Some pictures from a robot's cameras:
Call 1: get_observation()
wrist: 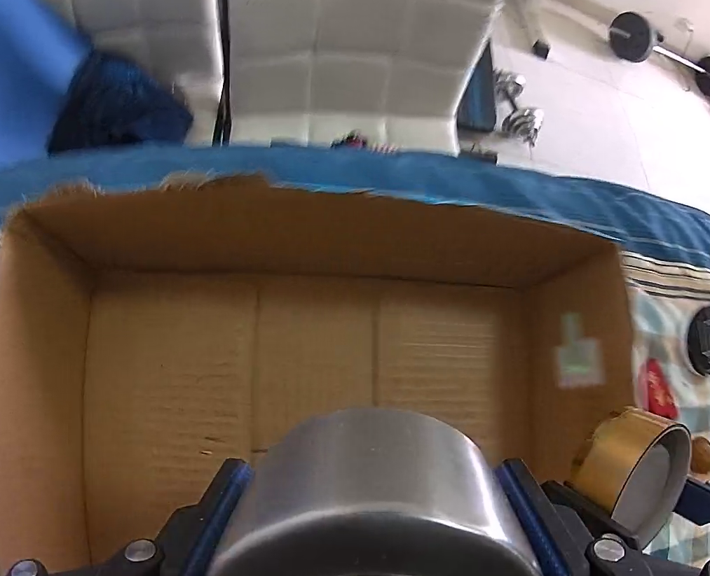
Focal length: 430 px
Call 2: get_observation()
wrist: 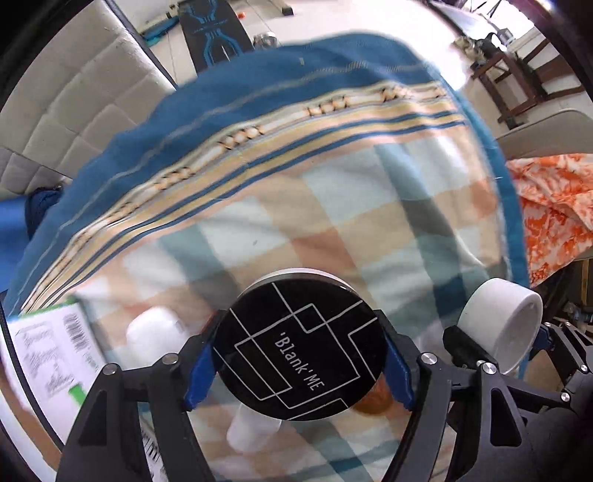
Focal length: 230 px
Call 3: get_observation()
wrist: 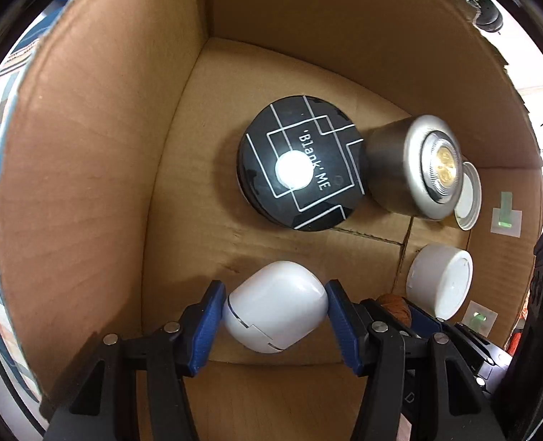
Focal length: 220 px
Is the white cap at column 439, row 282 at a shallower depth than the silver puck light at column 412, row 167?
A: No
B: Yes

A

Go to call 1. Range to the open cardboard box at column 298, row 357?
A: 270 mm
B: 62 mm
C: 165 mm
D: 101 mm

A

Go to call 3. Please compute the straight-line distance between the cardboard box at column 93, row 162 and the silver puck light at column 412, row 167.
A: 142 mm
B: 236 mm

A

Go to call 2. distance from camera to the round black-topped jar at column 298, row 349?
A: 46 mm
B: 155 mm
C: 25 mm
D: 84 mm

D

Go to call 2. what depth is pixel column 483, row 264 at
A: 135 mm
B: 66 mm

A

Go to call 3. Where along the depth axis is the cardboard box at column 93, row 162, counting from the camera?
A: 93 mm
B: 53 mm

B

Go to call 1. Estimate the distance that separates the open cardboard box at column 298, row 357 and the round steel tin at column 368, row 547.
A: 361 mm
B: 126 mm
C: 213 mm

C

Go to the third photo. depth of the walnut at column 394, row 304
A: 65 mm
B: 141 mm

B

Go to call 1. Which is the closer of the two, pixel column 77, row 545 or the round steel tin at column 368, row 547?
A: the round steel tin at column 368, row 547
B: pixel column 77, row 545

A

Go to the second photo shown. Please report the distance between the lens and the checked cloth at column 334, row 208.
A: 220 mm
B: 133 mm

B

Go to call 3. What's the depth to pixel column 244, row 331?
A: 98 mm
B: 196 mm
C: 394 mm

A

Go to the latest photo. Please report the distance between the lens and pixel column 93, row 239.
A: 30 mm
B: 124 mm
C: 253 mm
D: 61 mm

D

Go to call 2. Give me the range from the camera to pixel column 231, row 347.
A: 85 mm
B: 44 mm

A

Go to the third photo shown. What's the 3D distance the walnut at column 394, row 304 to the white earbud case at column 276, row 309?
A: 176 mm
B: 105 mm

B

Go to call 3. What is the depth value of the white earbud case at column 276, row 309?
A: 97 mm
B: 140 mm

A

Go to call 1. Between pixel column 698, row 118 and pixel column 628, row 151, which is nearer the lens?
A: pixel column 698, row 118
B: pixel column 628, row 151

B

